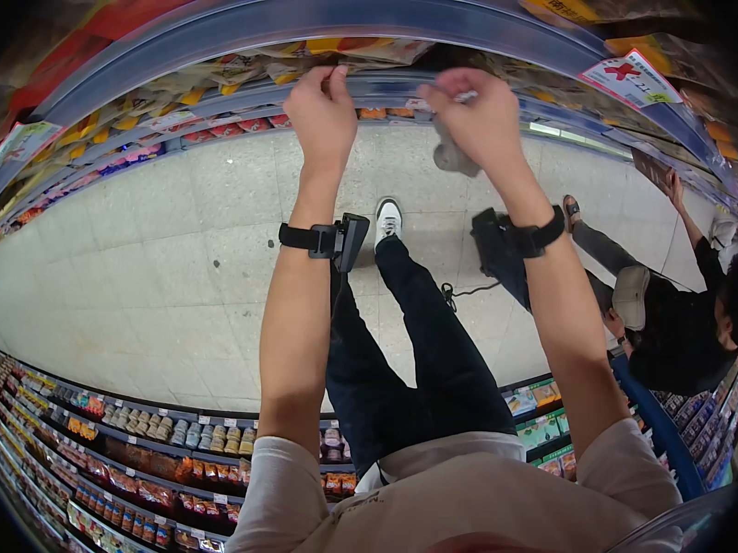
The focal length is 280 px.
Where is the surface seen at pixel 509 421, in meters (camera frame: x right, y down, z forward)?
(0.275, 0.286, 0.455)

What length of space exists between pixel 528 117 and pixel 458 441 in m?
0.813

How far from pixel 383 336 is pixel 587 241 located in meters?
1.168

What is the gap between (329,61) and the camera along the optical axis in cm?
27.1

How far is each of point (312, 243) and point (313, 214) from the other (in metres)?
0.031

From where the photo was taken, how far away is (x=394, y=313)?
4.443 ft

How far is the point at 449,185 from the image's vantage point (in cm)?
108.4

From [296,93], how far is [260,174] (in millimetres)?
844

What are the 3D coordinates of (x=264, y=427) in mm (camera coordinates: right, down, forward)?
(-106, 154, 244)

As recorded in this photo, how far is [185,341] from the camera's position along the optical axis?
1367 millimetres

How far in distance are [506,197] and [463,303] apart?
1.291 metres

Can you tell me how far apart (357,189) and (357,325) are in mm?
593

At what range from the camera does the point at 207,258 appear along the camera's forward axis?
1.153m

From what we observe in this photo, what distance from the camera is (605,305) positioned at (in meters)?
0.814

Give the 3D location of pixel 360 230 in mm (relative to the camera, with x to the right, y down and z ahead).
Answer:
(-10, -56, 338)

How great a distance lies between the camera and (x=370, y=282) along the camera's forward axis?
4.278 ft

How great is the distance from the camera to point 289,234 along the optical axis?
0.298 meters

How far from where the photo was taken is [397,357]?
59.32 inches
